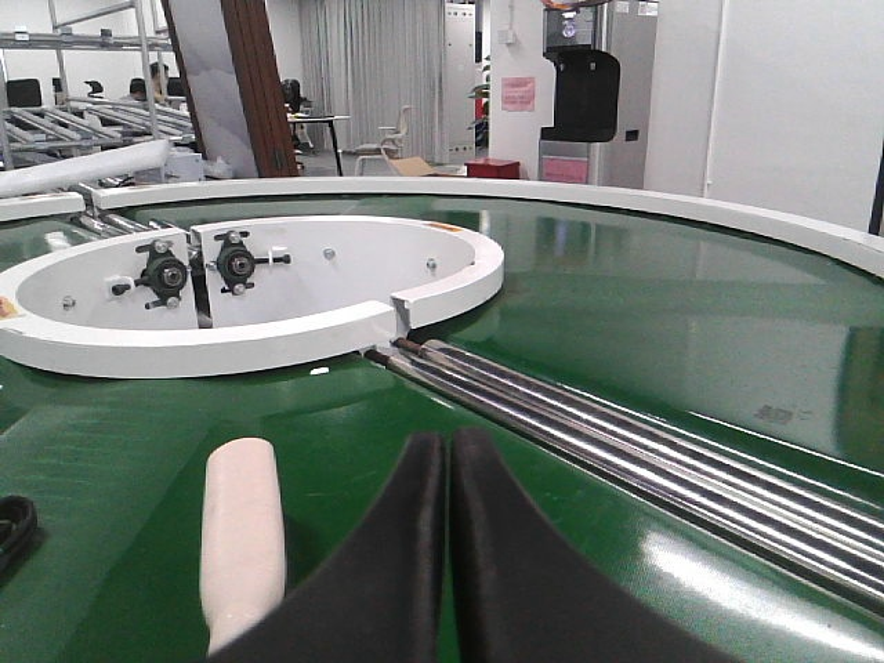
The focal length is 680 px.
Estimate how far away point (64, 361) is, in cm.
62.3
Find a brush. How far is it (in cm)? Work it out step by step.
Location: (242, 546)
Edges: (200, 546), (285, 546)
Span in pixels = 285 - 200 = 85 px
Actual span ≈ 4.1 cm
Distance = focal length × actual span / span in pixels = 680 × 4.1 / 85 = 32.8 cm
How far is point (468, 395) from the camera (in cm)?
58.9
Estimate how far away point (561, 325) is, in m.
0.761
